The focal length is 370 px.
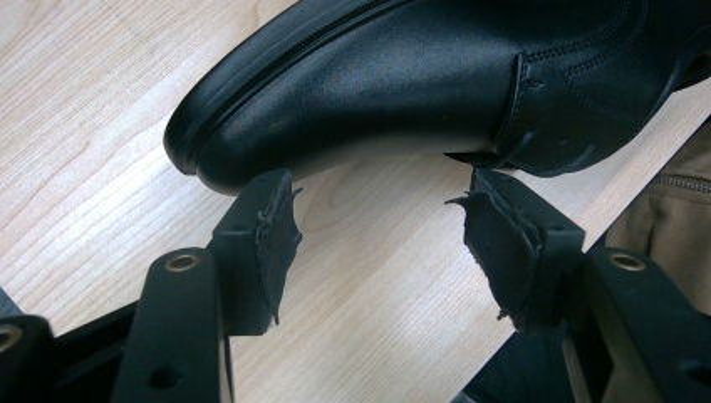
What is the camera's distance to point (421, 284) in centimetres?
21.7

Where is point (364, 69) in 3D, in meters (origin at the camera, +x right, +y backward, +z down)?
(0.003, -0.127, -0.046)

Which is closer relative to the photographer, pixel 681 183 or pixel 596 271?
pixel 596 271

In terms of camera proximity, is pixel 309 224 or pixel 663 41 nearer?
pixel 663 41

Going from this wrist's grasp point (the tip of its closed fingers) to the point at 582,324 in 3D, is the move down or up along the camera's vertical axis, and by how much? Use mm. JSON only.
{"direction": "down", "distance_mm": 22}

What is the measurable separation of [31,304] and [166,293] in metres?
0.210

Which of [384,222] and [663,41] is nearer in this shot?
[663,41]

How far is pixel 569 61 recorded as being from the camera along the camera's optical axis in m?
0.135

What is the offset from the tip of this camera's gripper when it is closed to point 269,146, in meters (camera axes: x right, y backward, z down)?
(-0.038, -0.007, -0.020)

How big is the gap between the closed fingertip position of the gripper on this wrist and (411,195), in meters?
0.114

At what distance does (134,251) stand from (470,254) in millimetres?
199

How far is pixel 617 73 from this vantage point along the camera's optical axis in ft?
0.462

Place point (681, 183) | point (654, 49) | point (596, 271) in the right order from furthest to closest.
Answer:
point (681, 183) → point (654, 49) → point (596, 271)

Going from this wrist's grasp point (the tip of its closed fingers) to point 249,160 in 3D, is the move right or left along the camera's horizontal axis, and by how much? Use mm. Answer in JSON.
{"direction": "left", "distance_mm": 45}

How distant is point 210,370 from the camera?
0.051m

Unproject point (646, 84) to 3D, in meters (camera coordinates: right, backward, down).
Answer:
(0.117, -0.145, -0.047)

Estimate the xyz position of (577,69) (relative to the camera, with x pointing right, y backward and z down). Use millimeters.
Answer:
(84, -137, -50)

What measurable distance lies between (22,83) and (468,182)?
11.03 inches

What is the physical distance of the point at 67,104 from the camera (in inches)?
8.68

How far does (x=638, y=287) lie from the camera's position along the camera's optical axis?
62mm

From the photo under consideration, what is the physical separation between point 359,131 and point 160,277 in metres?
0.089

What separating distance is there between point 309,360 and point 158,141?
0.158m

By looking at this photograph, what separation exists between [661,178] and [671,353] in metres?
0.291

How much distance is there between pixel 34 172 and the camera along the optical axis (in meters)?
0.215

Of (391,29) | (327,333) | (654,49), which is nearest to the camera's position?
(391,29)

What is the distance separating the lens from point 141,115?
222mm

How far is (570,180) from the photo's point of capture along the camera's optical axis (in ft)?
0.752
